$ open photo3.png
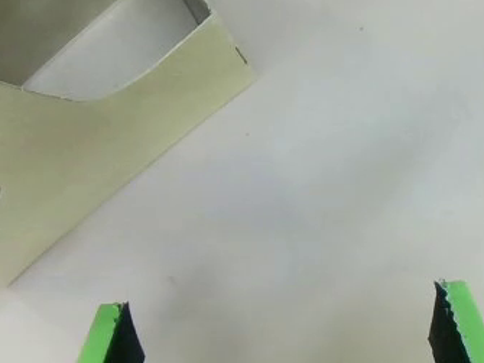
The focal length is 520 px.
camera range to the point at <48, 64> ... 27.4 centimeters
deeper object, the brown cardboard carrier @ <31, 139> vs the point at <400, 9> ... the point at <400, 9>
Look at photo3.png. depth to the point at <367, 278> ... 23.6 centimeters
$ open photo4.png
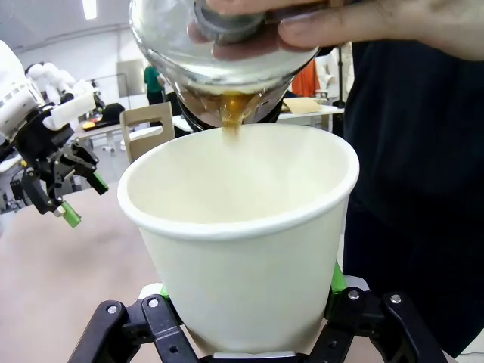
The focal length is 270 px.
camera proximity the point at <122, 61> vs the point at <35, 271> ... the point at <35, 271>
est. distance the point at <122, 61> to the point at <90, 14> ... 155.1 centimeters
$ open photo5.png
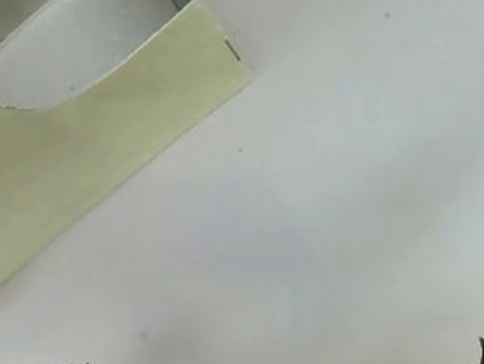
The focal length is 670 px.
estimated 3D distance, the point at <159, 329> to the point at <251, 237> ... 5.0 centimeters
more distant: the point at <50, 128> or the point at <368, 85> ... the point at <368, 85>
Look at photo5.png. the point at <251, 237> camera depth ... 24.7 centimeters
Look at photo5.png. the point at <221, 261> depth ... 24.9 centimeters
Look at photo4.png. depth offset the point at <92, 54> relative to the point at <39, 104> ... 460.6 centimeters
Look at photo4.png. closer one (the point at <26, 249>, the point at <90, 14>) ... the point at <26, 249>
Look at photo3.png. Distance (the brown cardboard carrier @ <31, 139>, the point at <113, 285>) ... 11.1 centimeters
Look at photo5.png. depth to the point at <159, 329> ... 25.1 centimeters
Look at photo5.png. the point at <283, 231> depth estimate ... 24.5 centimeters
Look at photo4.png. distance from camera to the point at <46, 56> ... 437.6 centimeters
